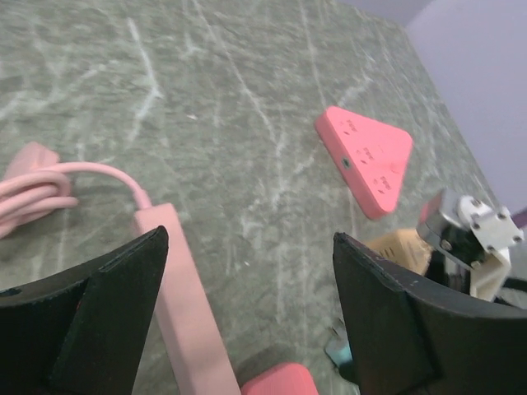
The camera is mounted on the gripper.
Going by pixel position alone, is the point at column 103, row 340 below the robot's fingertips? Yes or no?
yes
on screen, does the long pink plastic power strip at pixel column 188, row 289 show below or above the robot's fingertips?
below
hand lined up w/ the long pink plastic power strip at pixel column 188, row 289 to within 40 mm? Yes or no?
no
